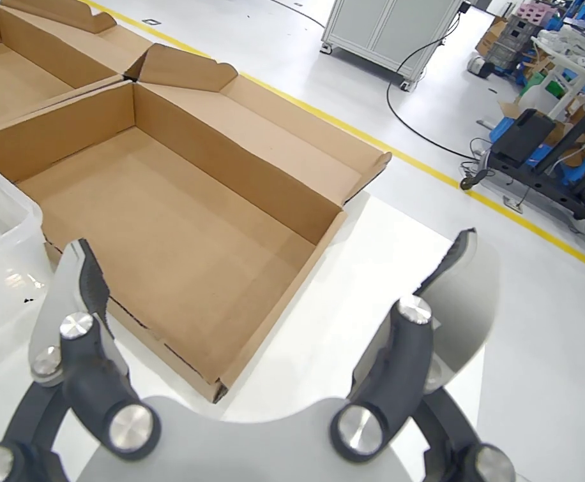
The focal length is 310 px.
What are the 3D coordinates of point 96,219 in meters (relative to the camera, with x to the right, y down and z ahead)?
(-0.214, -0.022, 0.307)

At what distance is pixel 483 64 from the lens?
138.40 inches

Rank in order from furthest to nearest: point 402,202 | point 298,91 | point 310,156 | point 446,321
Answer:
point 298,91, point 402,202, point 310,156, point 446,321

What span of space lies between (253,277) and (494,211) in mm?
1886

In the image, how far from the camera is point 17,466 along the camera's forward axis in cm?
5.9

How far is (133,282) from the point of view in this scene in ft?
0.93

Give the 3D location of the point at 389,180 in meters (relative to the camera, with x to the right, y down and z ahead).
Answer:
(0.513, -0.326, 1.672)

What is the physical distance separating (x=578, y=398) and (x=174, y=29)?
121.24 inches

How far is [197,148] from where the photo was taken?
15.06 inches

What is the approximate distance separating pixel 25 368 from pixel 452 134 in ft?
8.65

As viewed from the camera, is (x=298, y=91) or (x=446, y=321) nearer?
(x=446, y=321)

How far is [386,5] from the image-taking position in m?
2.37

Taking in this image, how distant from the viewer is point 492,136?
2299 mm

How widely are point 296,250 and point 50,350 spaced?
299mm

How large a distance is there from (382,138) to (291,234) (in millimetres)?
1767

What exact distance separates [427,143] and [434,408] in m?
2.27

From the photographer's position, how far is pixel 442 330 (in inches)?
3.54

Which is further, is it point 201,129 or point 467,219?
point 467,219

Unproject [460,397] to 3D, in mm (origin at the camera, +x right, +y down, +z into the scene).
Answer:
(174, 163, 337)

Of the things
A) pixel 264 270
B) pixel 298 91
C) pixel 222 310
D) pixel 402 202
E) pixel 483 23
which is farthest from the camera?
pixel 483 23

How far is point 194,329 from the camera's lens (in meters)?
0.28

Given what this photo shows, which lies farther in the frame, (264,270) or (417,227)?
(417,227)

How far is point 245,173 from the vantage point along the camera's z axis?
37.0 cm
